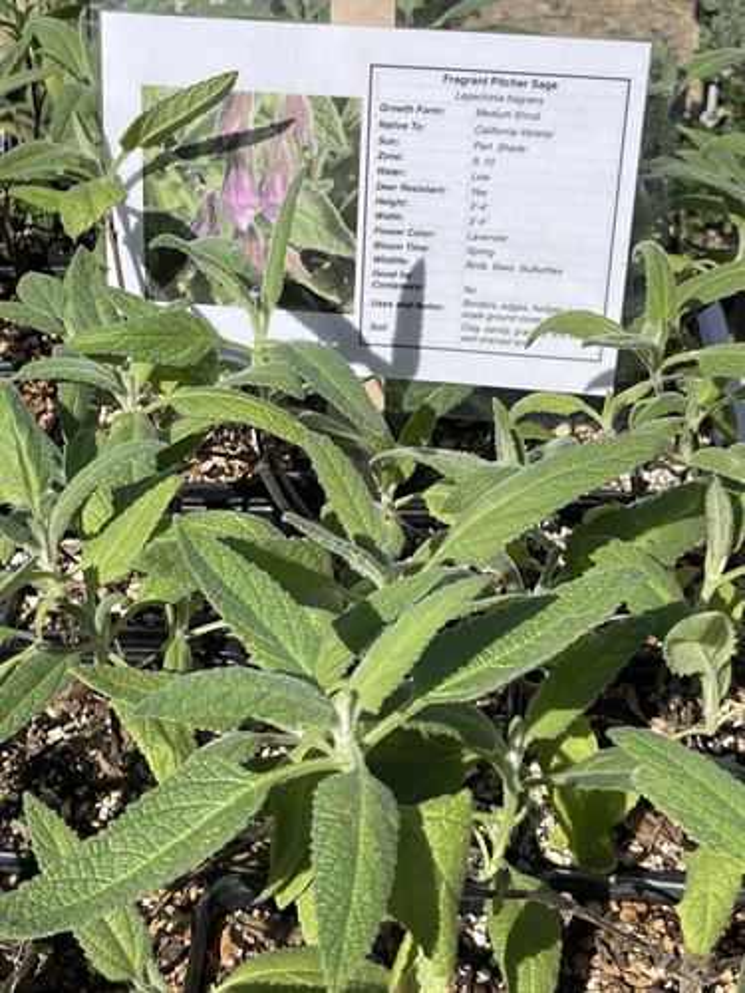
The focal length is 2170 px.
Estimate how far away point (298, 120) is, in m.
0.849
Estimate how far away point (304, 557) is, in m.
0.677
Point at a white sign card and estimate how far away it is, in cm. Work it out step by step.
Pixel: (396, 185)
Opposite edges: (106, 118), (626, 241)
Apparent span = √((626 - 106)² + (241 - 118)²) = 534 px
Actual span ≈ 20.8 cm
Depth = focal length × actual span / apparent span = 2170 × 20.8 / 534 = 84.5 cm
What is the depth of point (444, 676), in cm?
60.3
